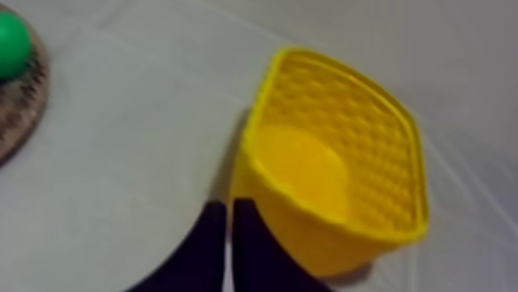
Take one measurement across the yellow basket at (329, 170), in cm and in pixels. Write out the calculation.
Physical size ≈ 16.8 cm
Edges: (258, 96), (410, 241)
Size in pixels = √((410 − 258)² + (241 − 96)²) = 210 px
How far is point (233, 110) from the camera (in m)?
0.488
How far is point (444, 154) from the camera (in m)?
0.595
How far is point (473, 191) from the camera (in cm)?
55.5
